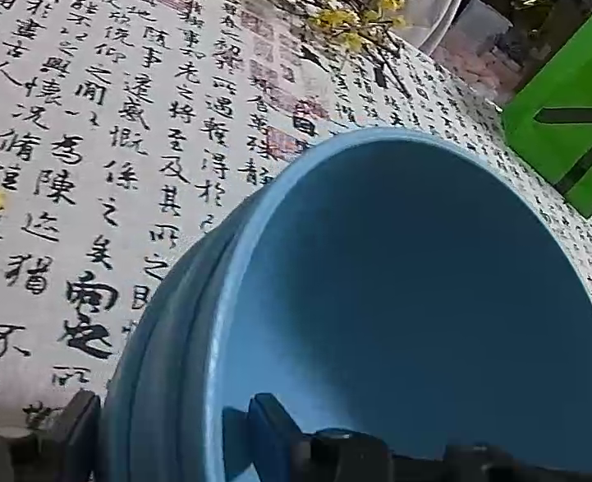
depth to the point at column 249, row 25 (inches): 22
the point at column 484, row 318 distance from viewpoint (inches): 8
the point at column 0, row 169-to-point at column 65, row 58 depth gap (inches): 3
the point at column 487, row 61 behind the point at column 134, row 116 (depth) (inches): 136
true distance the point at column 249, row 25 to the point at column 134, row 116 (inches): 9
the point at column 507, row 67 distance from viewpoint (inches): 153
